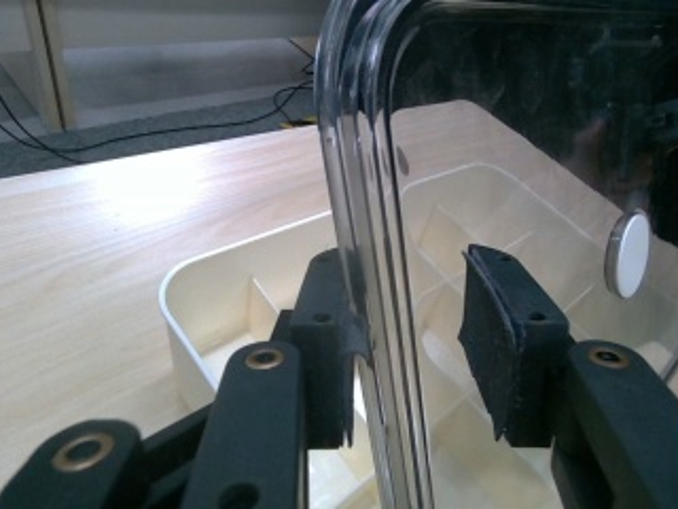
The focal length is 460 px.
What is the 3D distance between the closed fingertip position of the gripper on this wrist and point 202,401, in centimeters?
15.1

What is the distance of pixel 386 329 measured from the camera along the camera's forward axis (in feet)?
0.283

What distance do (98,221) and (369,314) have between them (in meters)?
0.309

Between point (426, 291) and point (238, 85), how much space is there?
1854mm

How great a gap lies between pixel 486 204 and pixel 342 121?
0.111 meters

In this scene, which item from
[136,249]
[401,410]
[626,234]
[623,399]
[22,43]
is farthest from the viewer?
[22,43]

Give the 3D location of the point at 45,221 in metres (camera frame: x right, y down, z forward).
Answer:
(-0.202, -0.023, 0.326)

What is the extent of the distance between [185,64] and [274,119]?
0.437 metres

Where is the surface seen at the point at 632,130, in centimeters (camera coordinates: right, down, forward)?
(16.0, -6.8, 24.0)

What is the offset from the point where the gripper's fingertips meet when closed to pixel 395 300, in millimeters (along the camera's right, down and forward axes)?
(-7, 2, -27)

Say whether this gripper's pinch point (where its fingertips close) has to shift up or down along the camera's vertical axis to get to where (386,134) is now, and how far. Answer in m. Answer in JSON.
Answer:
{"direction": "up", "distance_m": 0.027}

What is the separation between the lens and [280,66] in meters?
2.029

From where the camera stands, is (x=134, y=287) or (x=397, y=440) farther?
(x=134, y=287)

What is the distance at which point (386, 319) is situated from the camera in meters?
0.086

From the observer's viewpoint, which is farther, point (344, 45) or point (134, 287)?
point (134, 287)

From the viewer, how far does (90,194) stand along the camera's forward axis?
13.96 inches

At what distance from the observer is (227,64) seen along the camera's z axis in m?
1.922

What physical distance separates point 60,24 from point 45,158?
0.346 metres

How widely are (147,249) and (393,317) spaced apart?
284 millimetres

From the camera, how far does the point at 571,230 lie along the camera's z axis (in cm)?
20.8

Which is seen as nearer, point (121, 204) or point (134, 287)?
point (134, 287)

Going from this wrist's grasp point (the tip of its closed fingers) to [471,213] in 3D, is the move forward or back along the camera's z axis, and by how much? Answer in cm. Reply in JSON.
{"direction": "forward", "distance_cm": 5.8}

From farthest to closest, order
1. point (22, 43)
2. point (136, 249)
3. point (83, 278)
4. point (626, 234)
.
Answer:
point (22, 43)
point (136, 249)
point (83, 278)
point (626, 234)

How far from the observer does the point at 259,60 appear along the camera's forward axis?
6.603 feet

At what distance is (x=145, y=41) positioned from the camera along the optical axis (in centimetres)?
136.0

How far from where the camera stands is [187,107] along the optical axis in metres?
1.646

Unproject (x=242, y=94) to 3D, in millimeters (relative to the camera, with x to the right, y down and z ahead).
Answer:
(-370, -620, 1797)
